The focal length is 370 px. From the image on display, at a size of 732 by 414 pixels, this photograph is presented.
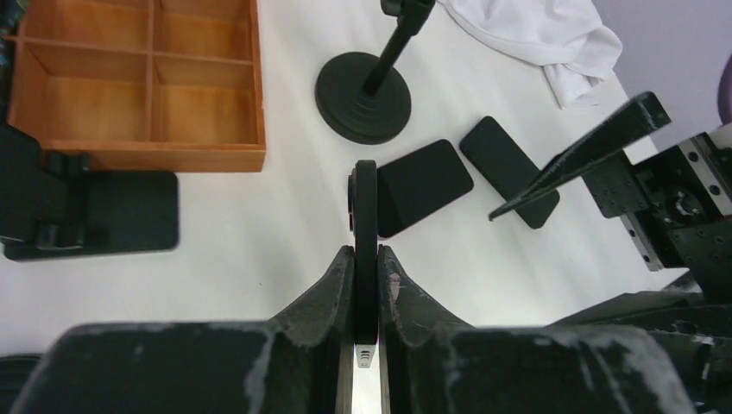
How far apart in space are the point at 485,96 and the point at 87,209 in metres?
0.453

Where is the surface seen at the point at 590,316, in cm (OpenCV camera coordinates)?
(14.5, 7.3, 24.7)

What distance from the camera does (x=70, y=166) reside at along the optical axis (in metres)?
0.268

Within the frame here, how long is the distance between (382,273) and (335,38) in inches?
15.65

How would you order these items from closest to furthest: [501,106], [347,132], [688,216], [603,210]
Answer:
[688,216] < [603,210] < [347,132] < [501,106]

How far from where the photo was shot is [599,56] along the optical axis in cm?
54.9

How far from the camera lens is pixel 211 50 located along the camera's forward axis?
14.73 inches

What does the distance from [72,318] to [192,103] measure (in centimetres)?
20.5

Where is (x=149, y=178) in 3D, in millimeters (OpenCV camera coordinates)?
(-190, -26, 317)

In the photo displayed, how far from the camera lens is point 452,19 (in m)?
0.516

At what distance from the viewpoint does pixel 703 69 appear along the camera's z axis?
1.876ft

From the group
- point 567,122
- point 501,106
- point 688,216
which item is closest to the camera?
point 688,216

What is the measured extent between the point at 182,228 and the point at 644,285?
1.863ft

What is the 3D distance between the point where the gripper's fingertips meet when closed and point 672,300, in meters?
0.197

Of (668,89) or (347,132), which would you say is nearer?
(347,132)

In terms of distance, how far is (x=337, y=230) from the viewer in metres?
0.370

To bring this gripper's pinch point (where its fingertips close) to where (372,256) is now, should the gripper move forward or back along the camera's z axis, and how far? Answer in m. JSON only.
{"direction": "back", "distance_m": 0.028}

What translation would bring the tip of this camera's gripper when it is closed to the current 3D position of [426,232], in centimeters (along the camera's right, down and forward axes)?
(6.1, 0.8, 25.5)

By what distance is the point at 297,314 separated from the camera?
81mm

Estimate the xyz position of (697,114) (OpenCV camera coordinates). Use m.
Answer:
(0.523, -0.151, 0.595)

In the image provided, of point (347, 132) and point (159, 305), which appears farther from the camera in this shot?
point (347, 132)

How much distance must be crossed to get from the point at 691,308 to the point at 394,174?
26.6 cm

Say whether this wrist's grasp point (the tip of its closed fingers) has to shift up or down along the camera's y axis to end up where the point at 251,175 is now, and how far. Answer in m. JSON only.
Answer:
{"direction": "up", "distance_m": 0.050}

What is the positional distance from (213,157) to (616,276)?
1.655 feet

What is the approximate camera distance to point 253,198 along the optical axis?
0.350m

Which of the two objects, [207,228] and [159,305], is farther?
[207,228]

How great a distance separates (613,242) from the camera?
0.502 m
